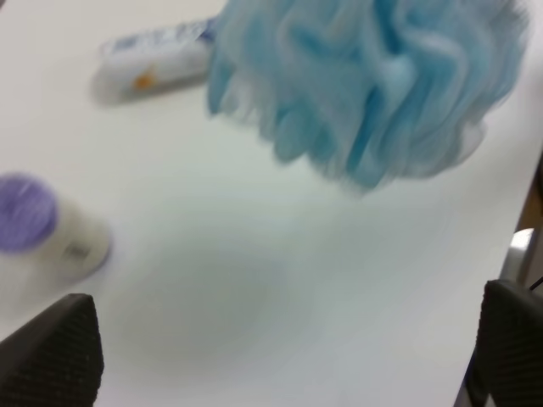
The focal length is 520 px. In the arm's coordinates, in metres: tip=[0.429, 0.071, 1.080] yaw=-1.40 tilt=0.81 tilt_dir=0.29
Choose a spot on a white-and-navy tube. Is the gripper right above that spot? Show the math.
White-and-navy tube: pixel (157, 59)
Spot straight below the gripper: (333, 390)
Offset right in the image ≈ -0.140 m
Offset up in the image ≈ 0.288 m
Image right, in the arm's axes = (cos(yaw), sin(yaw)) = (cos(-1.40), sin(-1.40)) = (0.170, -0.985)
Image up, in the arm's axes = (-sin(yaw), cos(yaw)) = (0.985, 0.170)
Move = offset right × image right + offset up × image up = -0.140 × (0.170, -0.985) + 0.288 × (0.985, 0.170) = (0.260, 0.187) m
Goal = tip + move = (0.429, 0.071) + (0.260, 0.187) = (0.689, 0.258) m
Length of the move = √(0.260² + 0.187²) = 0.320 m
Lined up (within 0.02 m)? 0.320 ≥ 0.02, so no
